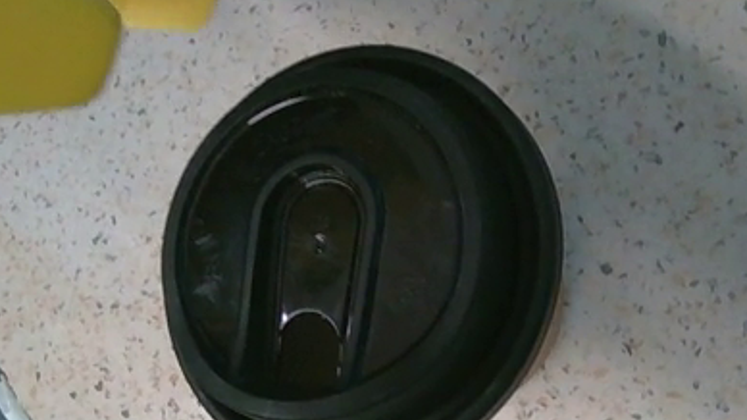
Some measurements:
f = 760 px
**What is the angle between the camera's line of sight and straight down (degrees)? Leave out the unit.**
27

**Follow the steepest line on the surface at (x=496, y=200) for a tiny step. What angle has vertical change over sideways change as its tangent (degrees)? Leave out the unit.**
72

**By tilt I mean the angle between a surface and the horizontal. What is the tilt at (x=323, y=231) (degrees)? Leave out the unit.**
4

